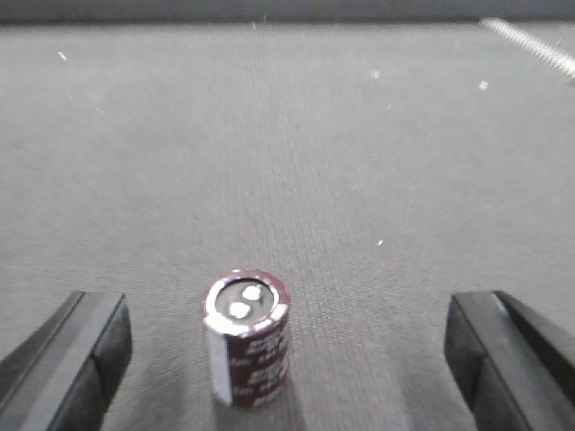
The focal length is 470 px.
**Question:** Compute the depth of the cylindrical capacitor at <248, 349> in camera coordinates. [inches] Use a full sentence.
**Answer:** The range from the camera to the cylindrical capacitor at <248, 349> is 6.1 inches.

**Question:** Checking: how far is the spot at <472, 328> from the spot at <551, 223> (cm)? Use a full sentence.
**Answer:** Between the spot at <472, 328> and the spot at <551, 223>, the distance is 22.0 centimeters.

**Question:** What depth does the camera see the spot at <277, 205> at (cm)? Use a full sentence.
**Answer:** The depth of the spot at <277, 205> is 27.5 centimeters.

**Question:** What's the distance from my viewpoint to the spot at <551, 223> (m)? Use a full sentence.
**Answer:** The spot at <551, 223> appears at a camera distance of 0.282 meters.

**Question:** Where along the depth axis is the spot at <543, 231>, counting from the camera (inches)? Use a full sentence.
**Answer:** The z-distance from the camera to the spot at <543, 231> is 10.9 inches.

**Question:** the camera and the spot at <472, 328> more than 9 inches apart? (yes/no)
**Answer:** No

